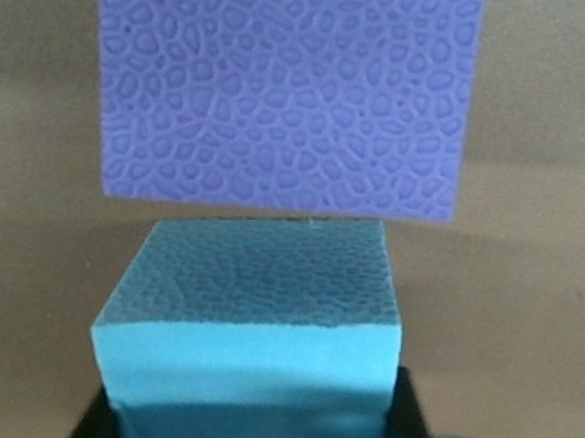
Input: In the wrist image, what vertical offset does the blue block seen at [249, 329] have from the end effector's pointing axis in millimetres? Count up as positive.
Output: 32
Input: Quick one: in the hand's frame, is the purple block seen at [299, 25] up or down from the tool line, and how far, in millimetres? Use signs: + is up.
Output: 91
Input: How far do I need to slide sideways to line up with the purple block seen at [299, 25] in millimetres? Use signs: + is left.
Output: -9
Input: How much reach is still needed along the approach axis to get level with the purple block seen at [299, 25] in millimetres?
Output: 8
